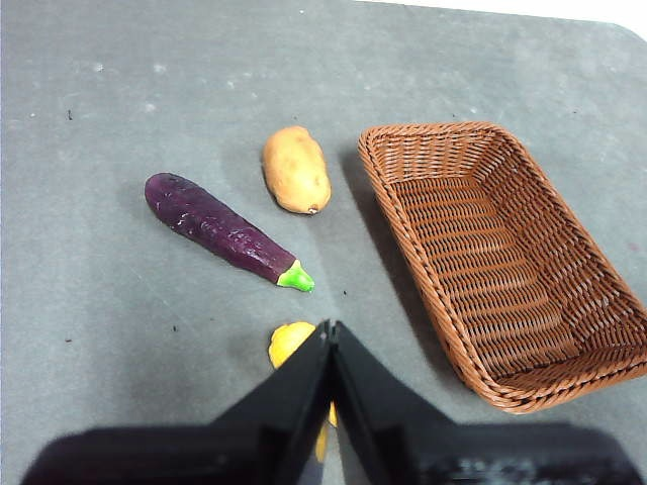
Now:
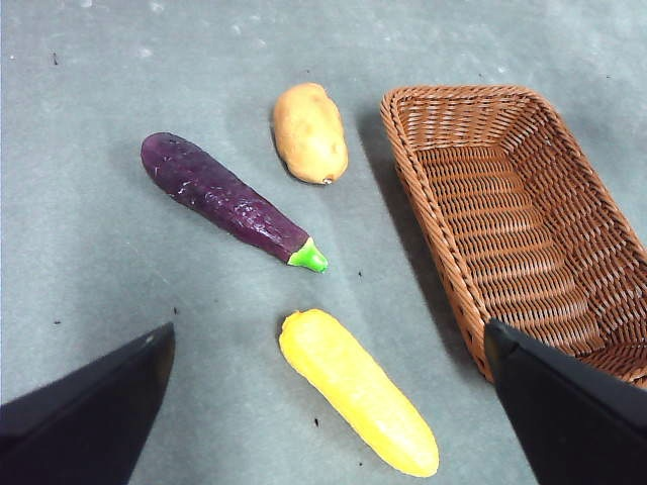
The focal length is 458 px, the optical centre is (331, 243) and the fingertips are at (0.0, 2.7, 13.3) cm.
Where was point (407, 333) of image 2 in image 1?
[390, 345]
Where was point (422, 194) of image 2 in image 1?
[396, 217]
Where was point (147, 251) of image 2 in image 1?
[149, 276]
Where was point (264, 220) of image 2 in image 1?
[254, 245]
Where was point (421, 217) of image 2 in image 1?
[397, 239]
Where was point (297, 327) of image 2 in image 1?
[285, 337]
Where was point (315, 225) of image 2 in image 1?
[303, 250]
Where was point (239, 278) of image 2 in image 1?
[232, 298]
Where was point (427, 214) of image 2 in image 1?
[402, 235]
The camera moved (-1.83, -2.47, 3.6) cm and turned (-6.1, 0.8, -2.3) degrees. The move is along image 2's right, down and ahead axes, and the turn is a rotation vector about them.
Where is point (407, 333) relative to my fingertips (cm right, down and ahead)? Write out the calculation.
Same point in image 1: (390, 345)
Lens distortion: small
Corrected for the turn = (390, 345) rotated by (6.1, -0.8, 2.3) degrees = (379, 297)
Parallax in y = 297 - 333 = -36 px
Pixels from centre = 297 - 243 = 54 px
Depth = (focal length * move down - pixels from centre * move ahead) / parallax = (458 * (-2.47) - 54 * 3.6) / (-36) = (-1131.26 - 194.4) / (-36) = -1325.66 / (-36) = 36.8 cm
Right of the camera = (x - centre x) * depth / focal length = (407 - 331) * 36.8 / 458 = 6.1 cm
Down from the camera = (y - centre y) * depth / focal length = (333 - 243) * 36.8 / 458 = 7.2 cm
From the fingertips = (right, down, depth) - fingertips = (6.1, 7.2, 36.8) - (0.0, 2.7, 13.3) = (6.1, 4.5, 23.5) cm
Between the fingers? no
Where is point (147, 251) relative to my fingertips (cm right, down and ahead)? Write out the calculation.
Same point in image 1: (149, 276)
Lens distortion: small
Corrected for the turn = (149, 276) rotated by (6.1, -0.8, 2.3) degrees = (142, 220)
Parallax in y = 220 - 251 = -31 px
Pixels from centre = 220 - 243 = -23 px
Depth = (focal length * move down - pixels from centre * move ahead) / parallax = (458 * (-2.47) - (-23) * 3.6) / (-31) = (-1131.26 - (-82.8)) / (-31) = -1048.46 / (-31) = 33.8 cm
Right of the camera = (x - centre x) * depth / focal length = (147 - 331) * 33.8 / 458 = -13.6 cm
Down from the camera = (y - centre y) * depth / focal length = (251 - 243) * 33.8 / 458 = 0.6 cm
From the fingertips = (right, down, depth) - fingertips = (-13.6, 0.6, 33.8) - (0.0, 2.7, 13.3) = (-13.6, -2.1, 20.5) cm
Between the fingers? no
